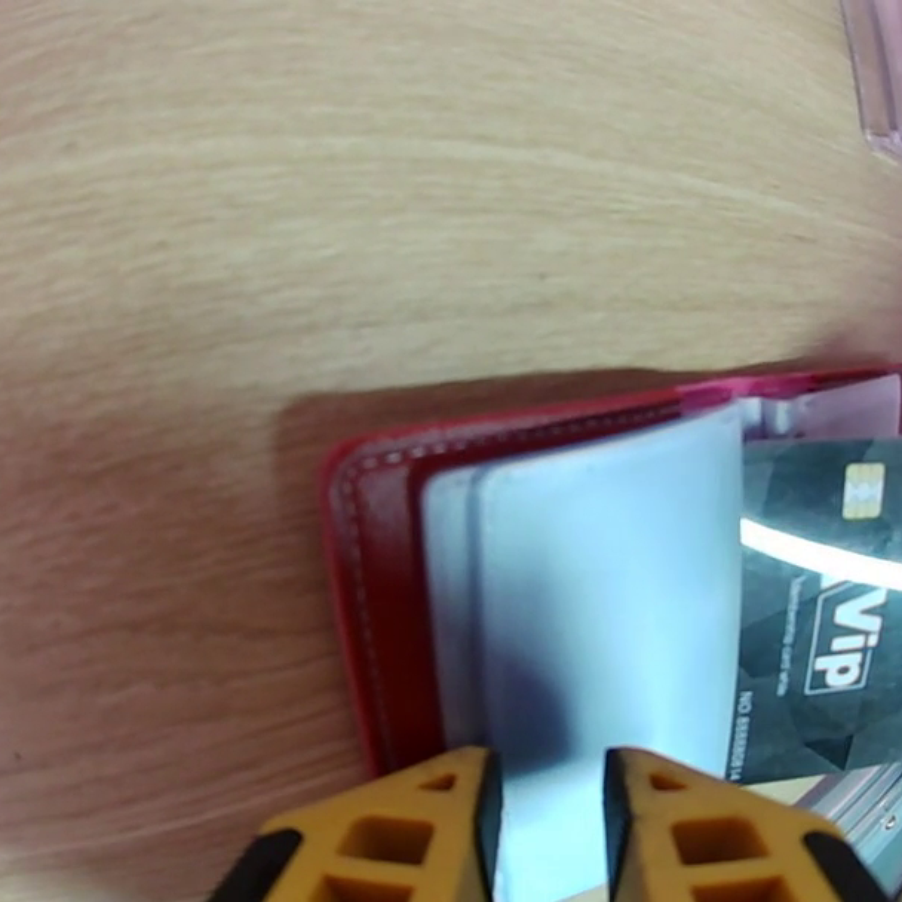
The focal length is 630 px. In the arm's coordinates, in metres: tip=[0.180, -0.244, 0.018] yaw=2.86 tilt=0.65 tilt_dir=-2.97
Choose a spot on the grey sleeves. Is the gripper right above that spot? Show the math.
Grey sleeves: pixel (595, 594)
Going straight down, the gripper lands at: (536, 755)
Gap right in the picture: about 0.010 m
Gap up in the picture: about 0.028 m
Picture right, in the arm's axes = (cos(yaw), sin(yaw)) = (cos(2.86), sin(2.86)) = (-0.961, 0.278)
Picture up, in the arm's axes = (-sin(yaw), cos(yaw)) = (-0.278, -0.961)
Move = gap right * picture right + gap up * picture up = 0.010 * (-0.961, 0.278) + 0.028 * (-0.278, -0.961) = (-0.017, -0.024) m
Target = tip + move = (0.180, -0.244) + (-0.017, -0.024) = (0.163, -0.268) m
Length of the move = sqrt((-0.017)^2 + (-0.024)^2) = 0.029 m
Lined up (within 0.02 m)? 0.029 >= 0.02, so no
